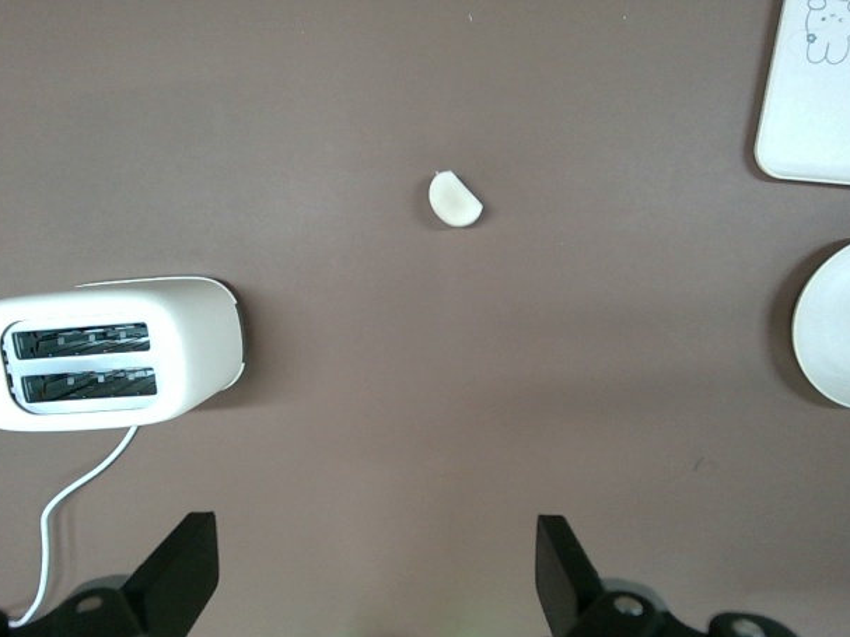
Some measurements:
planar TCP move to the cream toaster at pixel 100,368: left 282 mm, then up 7 mm
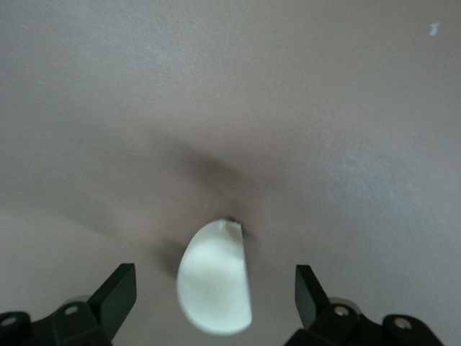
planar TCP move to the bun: left 0 mm, then up 3 mm
